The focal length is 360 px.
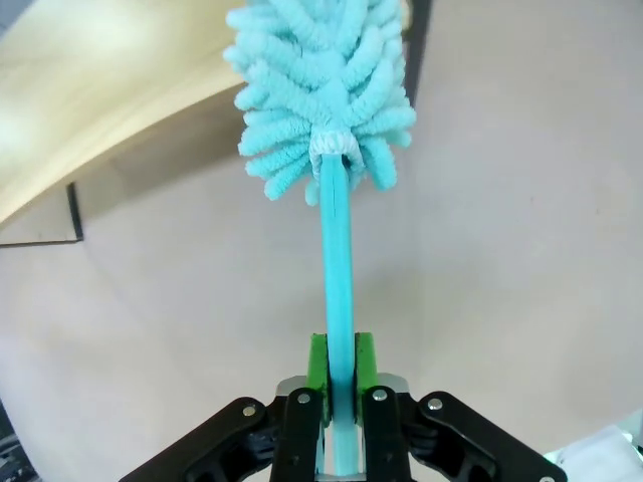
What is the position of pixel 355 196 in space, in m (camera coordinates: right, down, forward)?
(0.032, -0.049, 0.328)

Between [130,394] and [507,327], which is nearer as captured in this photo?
[507,327]

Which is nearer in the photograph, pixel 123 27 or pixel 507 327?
pixel 123 27

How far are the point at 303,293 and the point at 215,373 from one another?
0.448ft

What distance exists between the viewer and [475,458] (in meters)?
0.081

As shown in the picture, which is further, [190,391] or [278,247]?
[190,391]

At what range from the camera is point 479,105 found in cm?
30.1

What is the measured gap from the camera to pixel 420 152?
315 millimetres

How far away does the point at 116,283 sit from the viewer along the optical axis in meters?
0.380

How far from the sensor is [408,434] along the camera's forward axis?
0.098 m

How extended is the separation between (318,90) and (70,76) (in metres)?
0.202

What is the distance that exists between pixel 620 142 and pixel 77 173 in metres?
0.490

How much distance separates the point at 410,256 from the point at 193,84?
0.233 metres

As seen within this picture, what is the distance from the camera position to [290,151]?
13.1cm

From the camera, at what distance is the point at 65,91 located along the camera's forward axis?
0.635 feet

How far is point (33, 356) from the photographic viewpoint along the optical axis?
42.2 centimetres

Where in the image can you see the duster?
(322, 81)

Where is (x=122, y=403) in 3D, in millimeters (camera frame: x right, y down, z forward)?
(-259, 201, 395)
